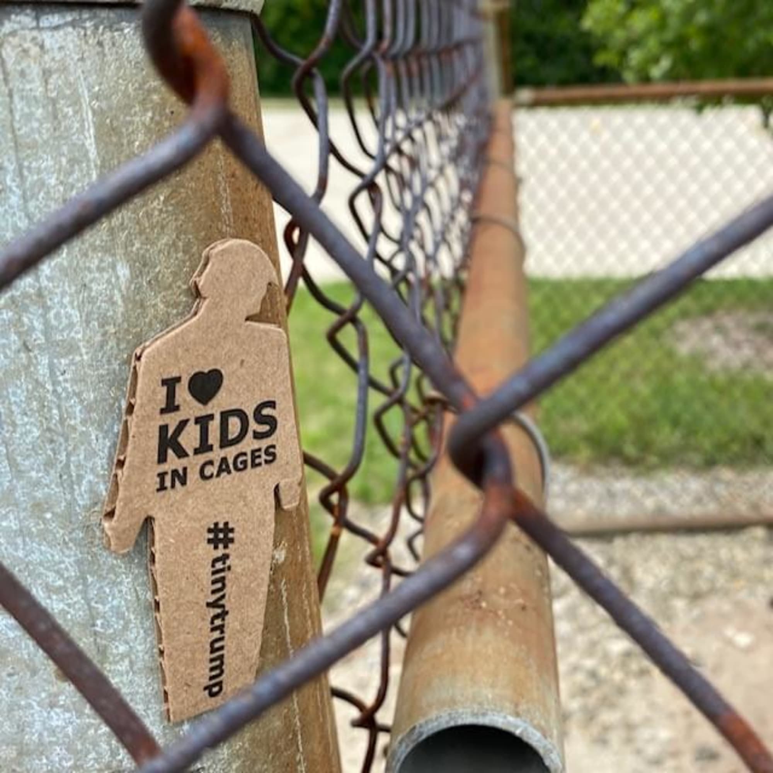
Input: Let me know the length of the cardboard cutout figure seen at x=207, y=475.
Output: 7.5 centimetres.
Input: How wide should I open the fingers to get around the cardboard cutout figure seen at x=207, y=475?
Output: 3.0 centimetres.
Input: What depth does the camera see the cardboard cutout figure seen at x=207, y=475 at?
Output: 28.1 centimetres.
